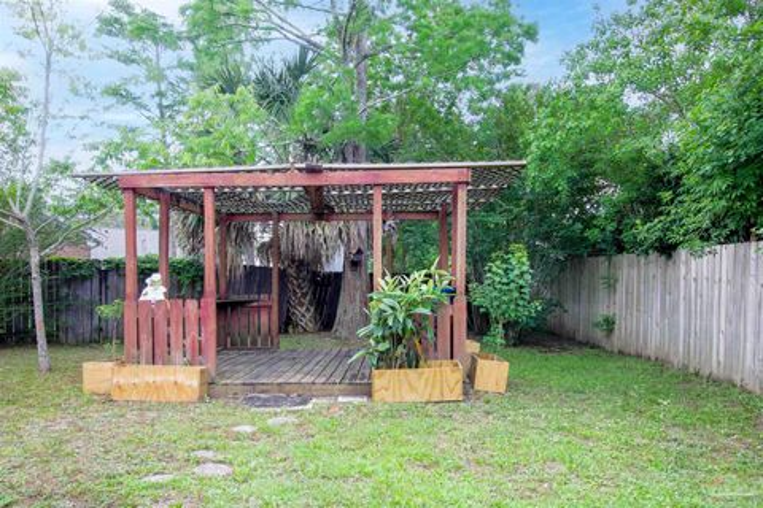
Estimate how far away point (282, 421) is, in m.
4.49
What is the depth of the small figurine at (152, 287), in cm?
602.1
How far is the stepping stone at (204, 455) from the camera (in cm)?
366.0
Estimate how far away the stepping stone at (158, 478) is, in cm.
320.1
